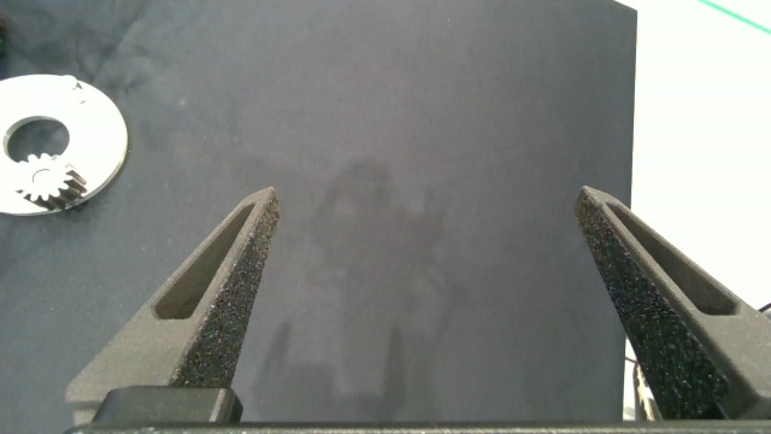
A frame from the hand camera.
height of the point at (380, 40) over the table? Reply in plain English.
Relative to the table, the height of the point at (380, 40) is 0.0cm.
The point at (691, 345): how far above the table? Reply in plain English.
The point at (691, 345) is 31.6cm above the table.
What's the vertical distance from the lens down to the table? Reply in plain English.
The camera is 38.0cm above the table.
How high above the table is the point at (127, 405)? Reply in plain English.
Relative to the table, the height of the point at (127, 405) is 30.6cm.
